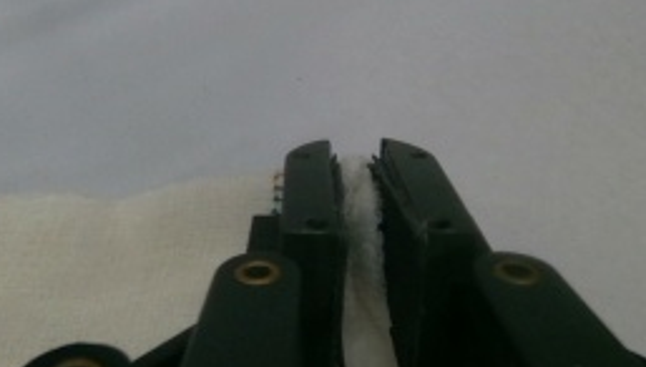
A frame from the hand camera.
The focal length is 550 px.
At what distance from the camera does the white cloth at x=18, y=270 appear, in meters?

about 0.093 m

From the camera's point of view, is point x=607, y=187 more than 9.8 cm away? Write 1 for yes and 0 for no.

1

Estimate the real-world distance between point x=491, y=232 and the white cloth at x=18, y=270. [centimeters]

about 10.7 cm

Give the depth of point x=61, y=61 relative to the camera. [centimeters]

about 14.8 cm

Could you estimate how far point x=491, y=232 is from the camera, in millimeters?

about 142 mm

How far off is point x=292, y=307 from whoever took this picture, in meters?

about 0.064 m

